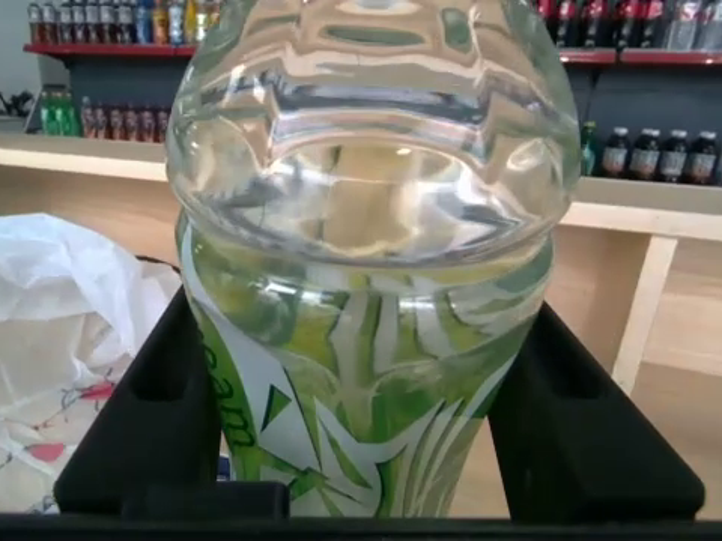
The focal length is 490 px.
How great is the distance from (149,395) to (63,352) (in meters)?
0.43

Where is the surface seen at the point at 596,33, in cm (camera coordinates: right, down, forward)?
(68.3, -69.4, 150.1)

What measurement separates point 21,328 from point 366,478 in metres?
0.47

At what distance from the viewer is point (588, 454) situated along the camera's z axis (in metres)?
0.07

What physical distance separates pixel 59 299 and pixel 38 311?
0.091 feet

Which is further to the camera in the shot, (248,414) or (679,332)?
(679,332)

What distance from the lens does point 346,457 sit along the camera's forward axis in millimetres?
84

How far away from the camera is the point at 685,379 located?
19.29 inches

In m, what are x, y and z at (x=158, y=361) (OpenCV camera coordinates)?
(-0.036, 0.016, 0.085)

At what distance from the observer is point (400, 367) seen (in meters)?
0.07

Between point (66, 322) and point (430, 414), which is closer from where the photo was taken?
point (430, 414)

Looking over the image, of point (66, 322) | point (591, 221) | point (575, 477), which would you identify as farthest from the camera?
point (66, 322)

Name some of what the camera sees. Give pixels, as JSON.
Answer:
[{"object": "bottle", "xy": [370, 257]}]

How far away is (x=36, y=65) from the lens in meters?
1.97

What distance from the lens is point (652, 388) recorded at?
0.47m

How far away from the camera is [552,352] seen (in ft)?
0.31

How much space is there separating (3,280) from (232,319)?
444mm

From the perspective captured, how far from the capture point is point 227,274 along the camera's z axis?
7.4 cm
